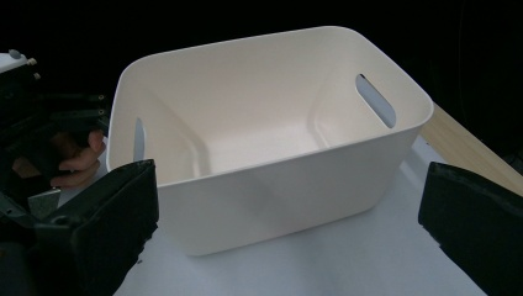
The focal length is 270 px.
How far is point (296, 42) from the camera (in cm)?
32.4
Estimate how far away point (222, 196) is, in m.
0.200
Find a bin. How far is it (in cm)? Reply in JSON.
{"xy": [271, 179], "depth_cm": 20.0}
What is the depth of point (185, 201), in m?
0.193
